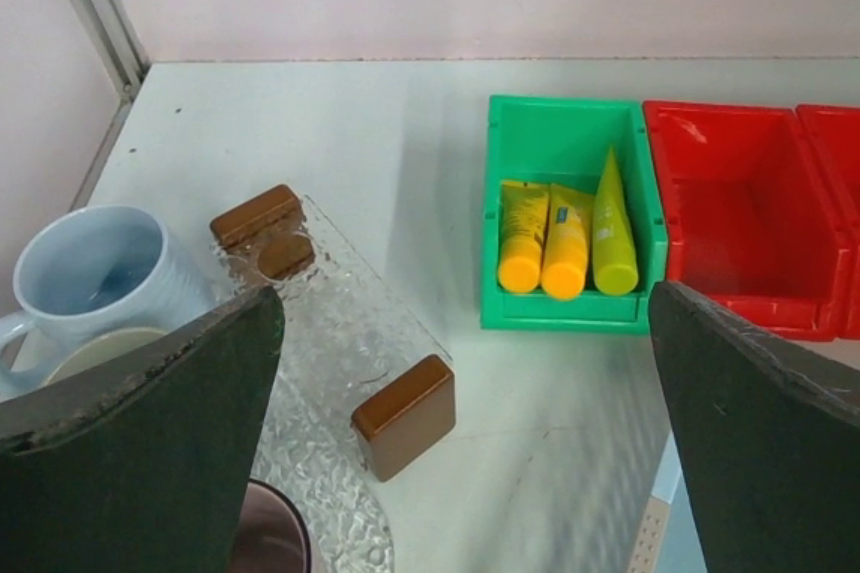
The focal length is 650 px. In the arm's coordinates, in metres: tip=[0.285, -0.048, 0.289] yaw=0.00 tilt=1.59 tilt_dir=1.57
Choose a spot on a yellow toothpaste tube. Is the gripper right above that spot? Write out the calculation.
Yellow toothpaste tube: pixel (524, 195)
Where the gripper would land: below the picture
Offset right in the picture: about 0.045 m
Offset up in the picture: about 0.272 m
Picture right, in the arm's axes = (cos(yaw), sin(yaw)) = (cos(0.00), sin(0.00)) = (1.000, 0.000)
Picture up, in the arm's axes = (-sin(yaw), cos(yaw)) = (0.000, 1.000)
Move = offset right * picture right + offset up * picture up = 0.045 * (1.000, 0.000) + 0.272 * (0.000, 1.000) = (0.045, 0.272) m
Target = tip + move = (0.285, -0.048) + (0.045, 0.272) = (0.330, 0.224) m
Distance to move = sqrt(0.045^2 + 0.272^2) = 0.276 m
Lined up (within 0.02 m)? 0.276 >= 0.02, so no
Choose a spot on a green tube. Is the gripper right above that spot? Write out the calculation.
Green tube: pixel (613, 251)
Where the gripper would land: below the picture
Offset right in the picture: about 0.096 m
Offset up in the picture: about 0.182 m
Picture right, in the arm's axes = (cos(yaw), sin(yaw)) = (cos(0.00), sin(0.00)) = (1.000, 0.000)
Picture up, in the arm's axes = (-sin(yaw), cos(yaw)) = (0.000, 1.000)
Move = offset right * picture right + offset up * picture up = 0.096 * (1.000, 0.000) + 0.182 * (0.000, 1.000) = (0.096, 0.182) m
Target = tip + move = (0.285, -0.048) + (0.096, 0.182) = (0.381, 0.134) m
Distance to move = sqrt(0.096^2 + 0.182^2) = 0.206 m
Lined up (within 0.02 m)? 0.206 >= 0.02, so no
